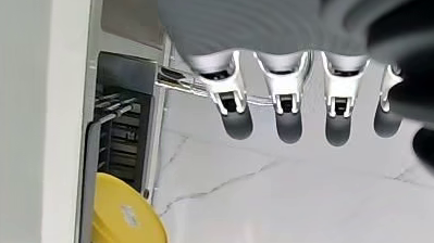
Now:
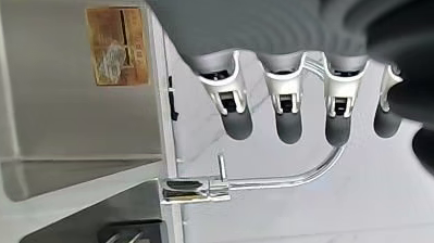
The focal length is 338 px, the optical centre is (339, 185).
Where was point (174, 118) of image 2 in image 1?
hidden
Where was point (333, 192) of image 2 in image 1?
hidden
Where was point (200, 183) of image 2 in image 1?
[184, 76]
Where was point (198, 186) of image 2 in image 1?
[182, 77]
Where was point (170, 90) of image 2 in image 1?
out of view
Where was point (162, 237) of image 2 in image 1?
[150, 108]
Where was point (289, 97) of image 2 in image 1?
on the gripper
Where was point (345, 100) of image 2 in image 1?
on the gripper
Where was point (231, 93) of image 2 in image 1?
on the gripper
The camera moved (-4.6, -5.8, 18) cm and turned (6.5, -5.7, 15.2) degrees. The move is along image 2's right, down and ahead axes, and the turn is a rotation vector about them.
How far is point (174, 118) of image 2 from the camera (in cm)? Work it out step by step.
In image 1: hidden, so can't triangulate
Depth by eye ≈ 60.8 cm
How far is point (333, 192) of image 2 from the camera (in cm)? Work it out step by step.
In image 1: hidden, so can't triangulate
Depth by eye ≈ 71.0 cm
